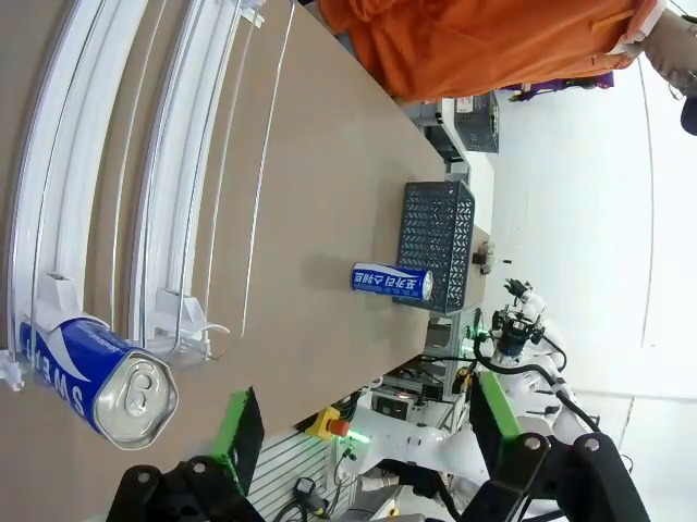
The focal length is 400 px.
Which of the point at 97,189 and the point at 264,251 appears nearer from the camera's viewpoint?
the point at 97,189

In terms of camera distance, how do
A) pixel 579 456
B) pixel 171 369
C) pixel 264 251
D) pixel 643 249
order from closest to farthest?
pixel 579 456, pixel 171 369, pixel 264 251, pixel 643 249

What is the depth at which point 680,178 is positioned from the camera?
3260 millimetres

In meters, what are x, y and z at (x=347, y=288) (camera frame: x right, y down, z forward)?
(-0.002, 0.037, 0.674)

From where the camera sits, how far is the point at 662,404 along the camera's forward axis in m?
3.12

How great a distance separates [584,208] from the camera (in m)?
3.92

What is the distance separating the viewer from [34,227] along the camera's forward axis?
0.698ft

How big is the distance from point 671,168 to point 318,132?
4.72 meters

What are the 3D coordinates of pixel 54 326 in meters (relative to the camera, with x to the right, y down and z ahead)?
(-0.176, 0.036, 0.189)

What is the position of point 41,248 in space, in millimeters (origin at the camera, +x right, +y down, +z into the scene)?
(-217, -13, 220)

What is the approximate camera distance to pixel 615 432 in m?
3.38

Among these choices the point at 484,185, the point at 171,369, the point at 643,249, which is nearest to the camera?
the point at 171,369

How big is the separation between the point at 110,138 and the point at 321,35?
0.37m

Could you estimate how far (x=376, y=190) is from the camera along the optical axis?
2.401 ft

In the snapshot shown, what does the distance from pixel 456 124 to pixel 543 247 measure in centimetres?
339.2

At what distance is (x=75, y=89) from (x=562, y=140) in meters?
4.94

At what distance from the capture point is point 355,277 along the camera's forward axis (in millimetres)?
685

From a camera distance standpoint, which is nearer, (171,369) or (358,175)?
(171,369)

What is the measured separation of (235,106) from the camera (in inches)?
15.19

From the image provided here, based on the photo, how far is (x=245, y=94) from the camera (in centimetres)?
39.6

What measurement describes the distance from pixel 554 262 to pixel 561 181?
3.163 ft

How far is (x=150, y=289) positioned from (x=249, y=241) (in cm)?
14.6

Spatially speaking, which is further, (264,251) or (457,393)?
(457,393)
